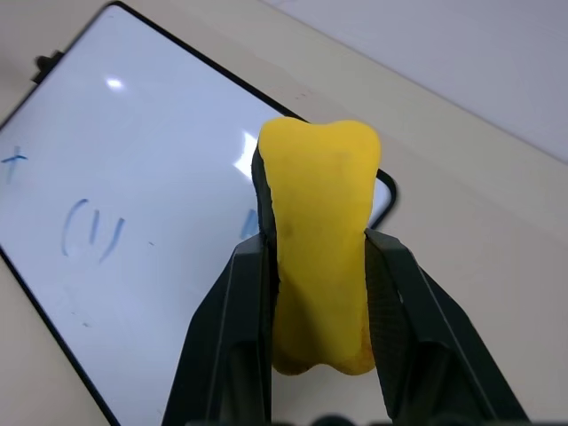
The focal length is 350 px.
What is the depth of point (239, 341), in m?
0.06
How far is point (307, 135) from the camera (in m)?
0.10
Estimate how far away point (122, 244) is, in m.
0.24
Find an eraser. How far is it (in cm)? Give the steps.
Position in the image: (320, 240)
Opposite edges: (316, 364), (319, 125)
Apparent span = sqrt((319 - 316)^2 + (364 - 125)^2) = 239 px
Physical span ≈ 6.6 cm
Distance = focal length * physical span / apparent span = 350 * 6.6 / 239 = 9.7 cm
